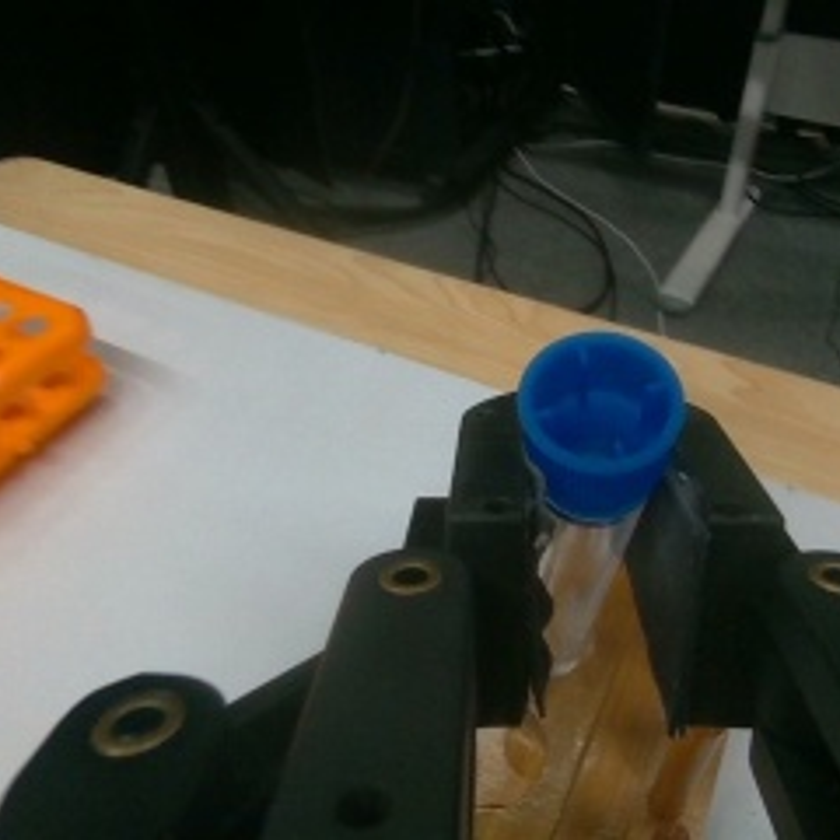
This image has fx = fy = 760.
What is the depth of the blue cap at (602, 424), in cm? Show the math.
True span ≈ 2.1 cm
Edges: (602, 334), (602, 519)
Apparent span = 519 - 334 = 185 px
Distance from the camera = focal length × true span / apparent span = 760 × 2.1 / 185 = 8.6 cm
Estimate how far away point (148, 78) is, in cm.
139.1
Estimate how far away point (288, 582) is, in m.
0.285
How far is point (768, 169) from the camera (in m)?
1.831
